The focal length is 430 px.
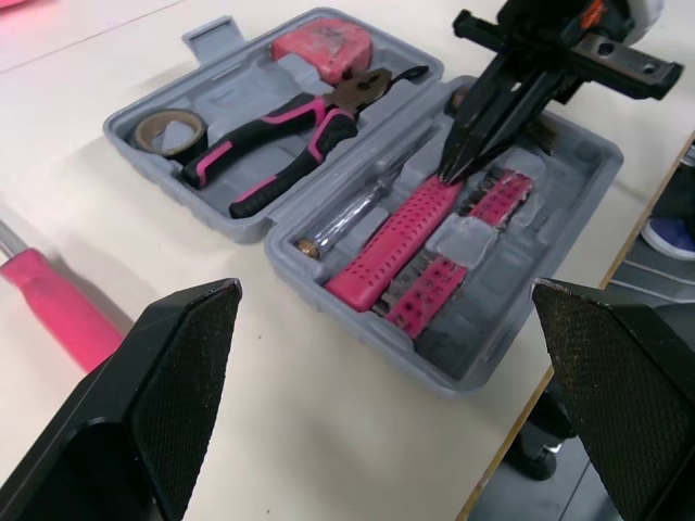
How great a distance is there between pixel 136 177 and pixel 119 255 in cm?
5.5

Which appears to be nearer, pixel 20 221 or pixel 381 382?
pixel 381 382

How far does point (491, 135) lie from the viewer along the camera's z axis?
213mm

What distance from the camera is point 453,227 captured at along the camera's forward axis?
22.3 centimetres

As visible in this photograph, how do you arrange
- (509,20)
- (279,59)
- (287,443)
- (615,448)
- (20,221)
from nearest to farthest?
(615,448)
(287,443)
(509,20)
(20,221)
(279,59)

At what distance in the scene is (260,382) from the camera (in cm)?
18.6

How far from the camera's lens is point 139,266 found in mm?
216

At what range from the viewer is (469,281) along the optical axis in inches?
8.33

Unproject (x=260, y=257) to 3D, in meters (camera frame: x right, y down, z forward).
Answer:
(-0.045, -0.001, 0.223)

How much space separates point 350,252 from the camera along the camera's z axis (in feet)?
0.72

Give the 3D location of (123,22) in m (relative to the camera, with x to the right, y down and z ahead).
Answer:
(-0.180, -0.190, 0.341)

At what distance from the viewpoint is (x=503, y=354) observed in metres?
0.18

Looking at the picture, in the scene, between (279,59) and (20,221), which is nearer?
(20,221)

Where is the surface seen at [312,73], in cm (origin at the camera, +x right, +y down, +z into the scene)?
(-2.4, -12.5, 28.7)

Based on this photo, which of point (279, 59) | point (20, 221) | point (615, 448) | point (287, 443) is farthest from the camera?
point (279, 59)

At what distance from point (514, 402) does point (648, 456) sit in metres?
0.13

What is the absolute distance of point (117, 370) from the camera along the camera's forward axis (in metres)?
0.06

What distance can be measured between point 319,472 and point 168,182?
162mm

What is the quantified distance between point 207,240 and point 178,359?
0.17 meters

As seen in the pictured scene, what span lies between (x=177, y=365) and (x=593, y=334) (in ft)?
0.24

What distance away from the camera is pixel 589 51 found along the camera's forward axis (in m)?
0.18

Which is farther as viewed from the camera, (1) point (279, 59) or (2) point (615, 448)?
(1) point (279, 59)

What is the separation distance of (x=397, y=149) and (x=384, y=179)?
23 mm
